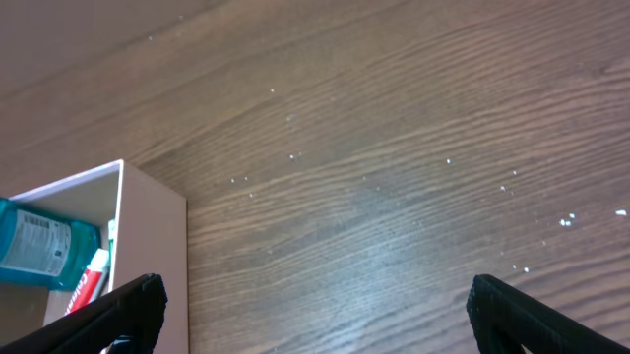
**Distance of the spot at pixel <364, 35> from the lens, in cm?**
about 42.7 cm

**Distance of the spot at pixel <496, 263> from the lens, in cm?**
about 27.2 cm

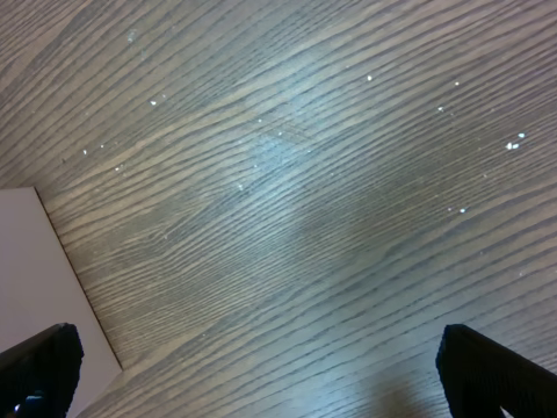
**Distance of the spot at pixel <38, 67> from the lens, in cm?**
about 31.0 cm

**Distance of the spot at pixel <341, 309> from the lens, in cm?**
about 30.1 cm

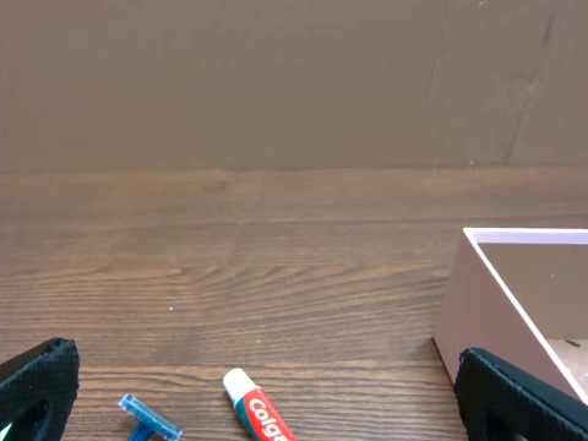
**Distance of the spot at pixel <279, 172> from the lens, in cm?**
about 59.8 cm

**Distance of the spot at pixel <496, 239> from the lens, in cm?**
about 27.2 cm

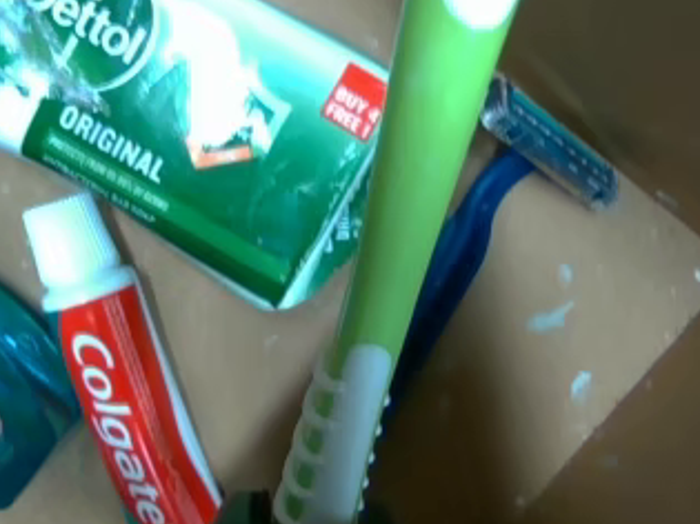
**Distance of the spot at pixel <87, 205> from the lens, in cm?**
about 15.4 cm

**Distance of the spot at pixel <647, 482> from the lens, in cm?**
about 15.8 cm

